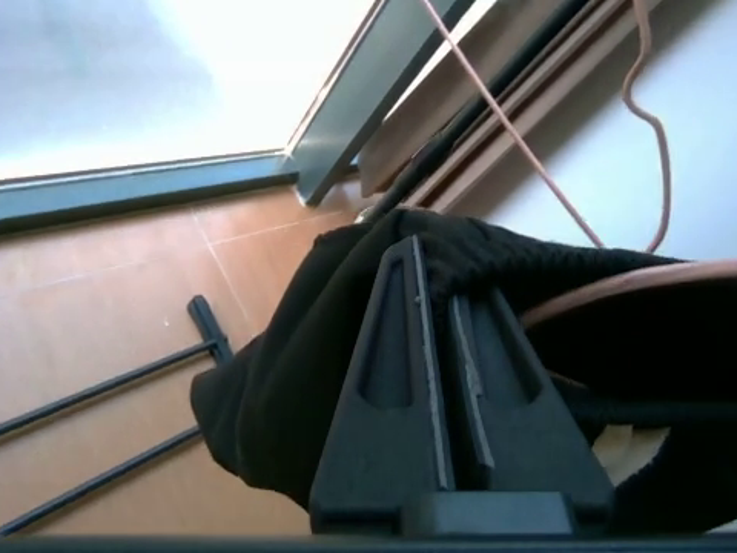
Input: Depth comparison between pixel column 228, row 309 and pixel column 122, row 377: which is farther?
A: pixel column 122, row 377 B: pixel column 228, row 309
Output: B
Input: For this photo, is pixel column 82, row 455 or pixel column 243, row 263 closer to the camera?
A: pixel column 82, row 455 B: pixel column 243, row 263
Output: A
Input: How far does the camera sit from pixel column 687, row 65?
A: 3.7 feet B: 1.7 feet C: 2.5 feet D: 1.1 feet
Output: A
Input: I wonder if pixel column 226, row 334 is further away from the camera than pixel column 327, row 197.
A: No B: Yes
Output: A
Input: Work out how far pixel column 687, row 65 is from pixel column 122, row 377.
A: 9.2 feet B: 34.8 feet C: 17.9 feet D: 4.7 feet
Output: D
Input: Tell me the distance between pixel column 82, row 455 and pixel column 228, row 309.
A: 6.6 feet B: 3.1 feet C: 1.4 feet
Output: C
